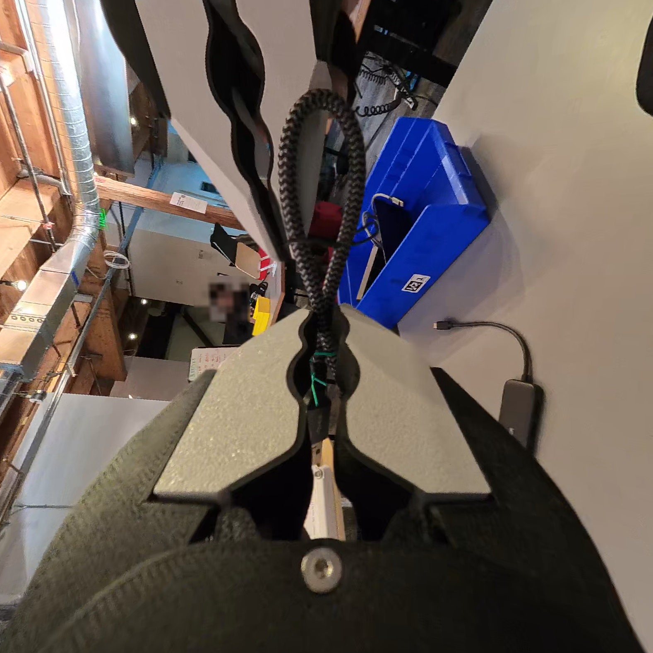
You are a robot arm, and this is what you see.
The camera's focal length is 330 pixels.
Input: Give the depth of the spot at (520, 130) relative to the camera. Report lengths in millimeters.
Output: Approximately 422 millimetres
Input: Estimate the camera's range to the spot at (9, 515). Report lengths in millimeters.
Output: Approximately 3362 millimetres
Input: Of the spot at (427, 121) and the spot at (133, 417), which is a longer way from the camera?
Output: The spot at (133, 417)
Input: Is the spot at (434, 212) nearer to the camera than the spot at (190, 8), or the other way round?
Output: The spot at (190, 8)
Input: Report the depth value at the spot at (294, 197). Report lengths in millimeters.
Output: Approximately 115 millimetres
